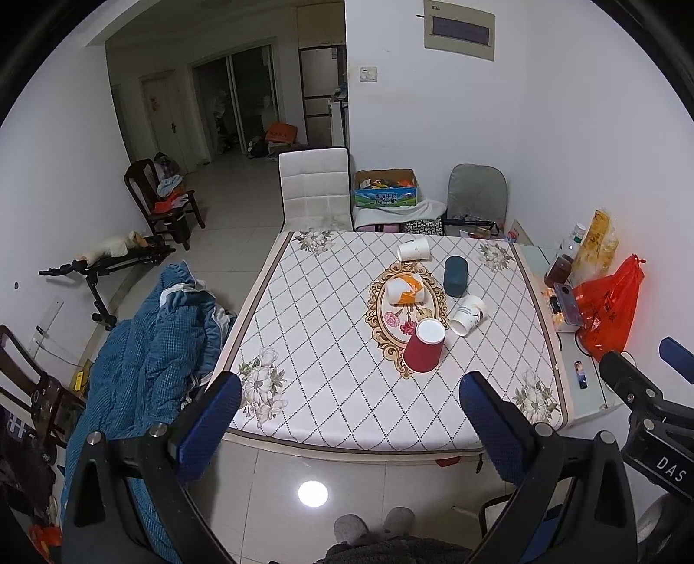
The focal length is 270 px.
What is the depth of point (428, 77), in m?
1.02
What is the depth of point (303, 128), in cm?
359.1
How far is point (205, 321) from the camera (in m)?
1.09
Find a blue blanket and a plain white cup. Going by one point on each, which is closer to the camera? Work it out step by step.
Blue blanket: pixel (143, 360), depth ≈ 91.7 cm
Plain white cup: pixel (412, 250), depth ≈ 79.0 cm
Compare the depths: 79.0 < 91.7
Answer: plain white cup
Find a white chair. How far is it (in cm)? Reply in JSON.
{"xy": [314, 188], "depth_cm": 146.1}
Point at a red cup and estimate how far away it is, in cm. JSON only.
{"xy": [423, 352], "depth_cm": 52.4}
